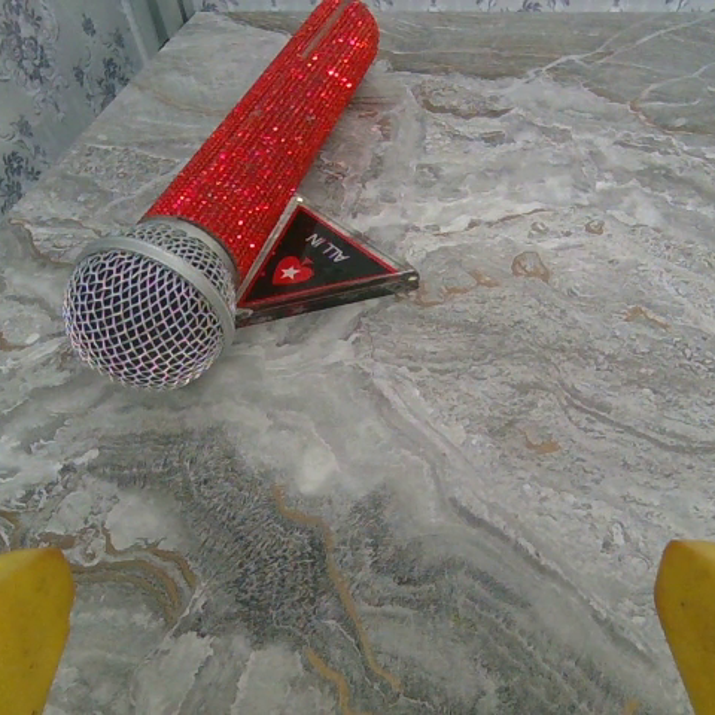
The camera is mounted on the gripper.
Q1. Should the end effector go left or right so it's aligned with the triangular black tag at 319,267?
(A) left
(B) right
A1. A

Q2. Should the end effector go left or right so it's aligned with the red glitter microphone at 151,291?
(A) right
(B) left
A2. B

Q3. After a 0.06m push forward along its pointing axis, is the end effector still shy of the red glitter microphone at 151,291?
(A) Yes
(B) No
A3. A

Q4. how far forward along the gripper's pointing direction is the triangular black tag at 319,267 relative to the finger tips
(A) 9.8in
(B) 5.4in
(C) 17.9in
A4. B

